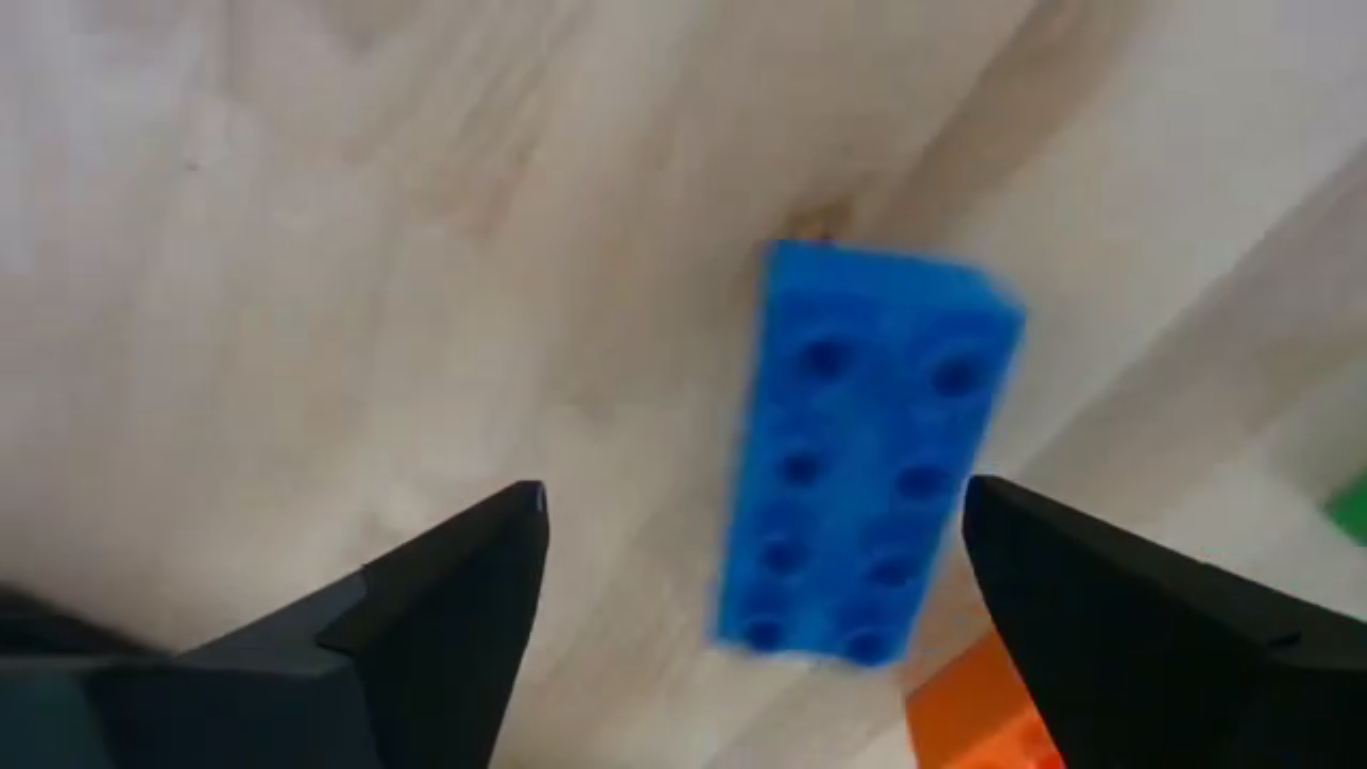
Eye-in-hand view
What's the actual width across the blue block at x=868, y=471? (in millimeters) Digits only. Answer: 32
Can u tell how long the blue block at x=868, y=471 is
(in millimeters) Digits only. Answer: 66
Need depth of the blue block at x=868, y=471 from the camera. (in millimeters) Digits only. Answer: 97
